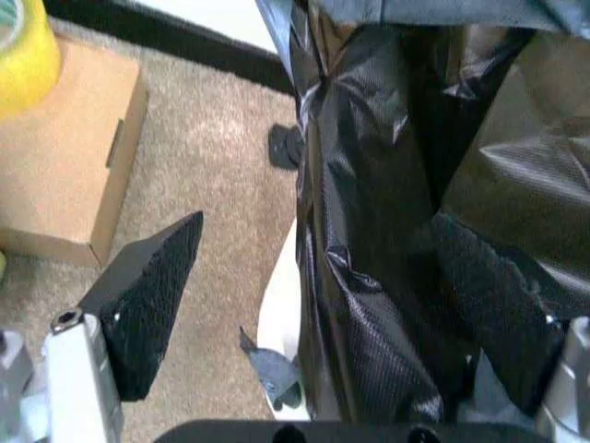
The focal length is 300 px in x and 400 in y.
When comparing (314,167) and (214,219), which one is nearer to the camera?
(314,167)

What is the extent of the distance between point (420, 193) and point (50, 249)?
1.140 feet

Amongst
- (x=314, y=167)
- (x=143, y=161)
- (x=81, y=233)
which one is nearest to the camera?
(x=314, y=167)

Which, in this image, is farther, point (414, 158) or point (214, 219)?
point (214, 219)

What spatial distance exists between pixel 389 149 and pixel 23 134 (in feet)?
1.17

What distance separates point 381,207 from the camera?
126 mm

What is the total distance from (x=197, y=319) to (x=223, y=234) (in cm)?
8.8

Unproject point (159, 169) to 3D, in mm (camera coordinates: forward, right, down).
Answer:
(395, -177, -53)

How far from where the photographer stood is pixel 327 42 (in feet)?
0.49

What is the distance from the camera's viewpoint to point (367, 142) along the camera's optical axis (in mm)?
133

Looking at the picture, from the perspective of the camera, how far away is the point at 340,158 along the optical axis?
127 mm

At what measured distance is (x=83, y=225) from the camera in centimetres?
29.3

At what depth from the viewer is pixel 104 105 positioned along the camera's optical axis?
336 mm

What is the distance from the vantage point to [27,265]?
313mm

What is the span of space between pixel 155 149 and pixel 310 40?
1.032 feet

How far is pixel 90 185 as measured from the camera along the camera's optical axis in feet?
1.00

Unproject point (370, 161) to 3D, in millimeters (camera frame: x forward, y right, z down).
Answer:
(131, 34, -20)

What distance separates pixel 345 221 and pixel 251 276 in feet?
0.94

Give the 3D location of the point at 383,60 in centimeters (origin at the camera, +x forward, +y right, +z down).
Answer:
(14.2, 4.3, -5.8)

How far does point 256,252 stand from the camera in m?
0.40

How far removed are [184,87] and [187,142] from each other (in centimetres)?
7.3

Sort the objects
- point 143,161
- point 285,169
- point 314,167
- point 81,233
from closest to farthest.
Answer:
point 314,167 → point 81,233 → point 143,161 → point 285,169

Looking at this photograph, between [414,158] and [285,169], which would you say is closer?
[414,158]
